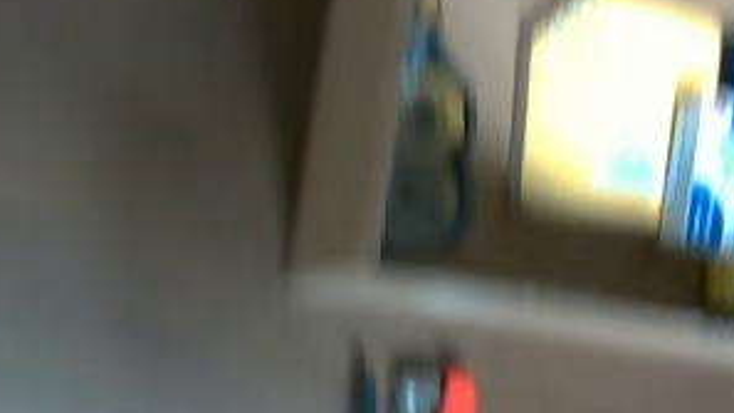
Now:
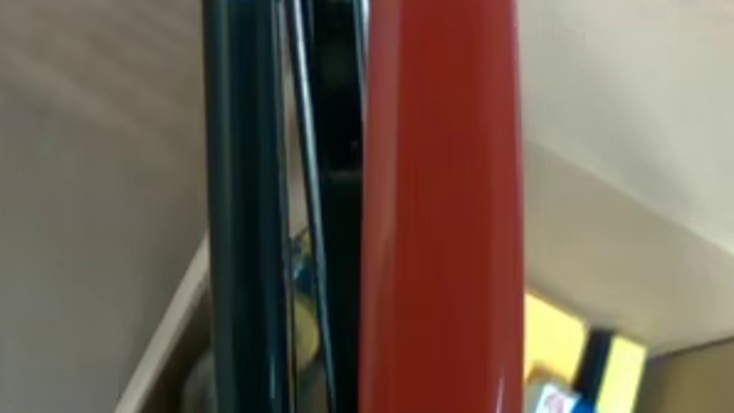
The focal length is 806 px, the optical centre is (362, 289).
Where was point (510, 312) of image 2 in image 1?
moved
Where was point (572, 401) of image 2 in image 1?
[731, 101]
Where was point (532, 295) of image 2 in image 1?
[658, 13]
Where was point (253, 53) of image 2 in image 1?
moved
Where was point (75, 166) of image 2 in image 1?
out of view
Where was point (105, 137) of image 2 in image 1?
out of view
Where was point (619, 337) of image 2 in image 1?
out of view
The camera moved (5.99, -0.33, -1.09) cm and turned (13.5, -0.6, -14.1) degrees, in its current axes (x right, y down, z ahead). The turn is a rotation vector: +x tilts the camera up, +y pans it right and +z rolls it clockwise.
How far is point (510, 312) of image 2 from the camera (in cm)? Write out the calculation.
In image 1: it moved, so can't triangulate
Estimated depth ≈ 7.2 cm
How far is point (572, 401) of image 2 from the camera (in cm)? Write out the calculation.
In image 1: (731, 101)
Lens distortion: small
With the camera's turn undone = (731, 101) rotated by (-13.5, 0.6, 14.1) degrees = (747, 387)
Parallax in x = 747 - 572 = 175 px
Pixels from centre = 747 - 362 = 385 px
Depth = (focal length × move right - pixels from centre × move ahead) / parallax = (806 × 5.99 - 385 × (-1.09)) / 175 = (4827.94 - (-419.65)) / 175 = 5247.59 / 175 = 30.0 cm
